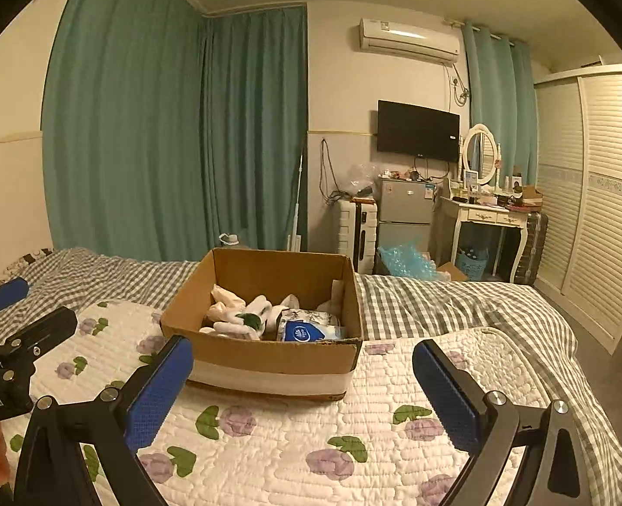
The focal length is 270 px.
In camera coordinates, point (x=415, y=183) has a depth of 68 in.
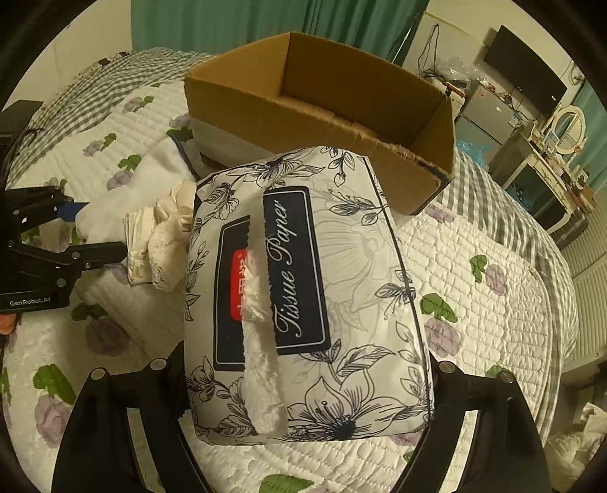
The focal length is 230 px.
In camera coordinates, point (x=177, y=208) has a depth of 6 in.
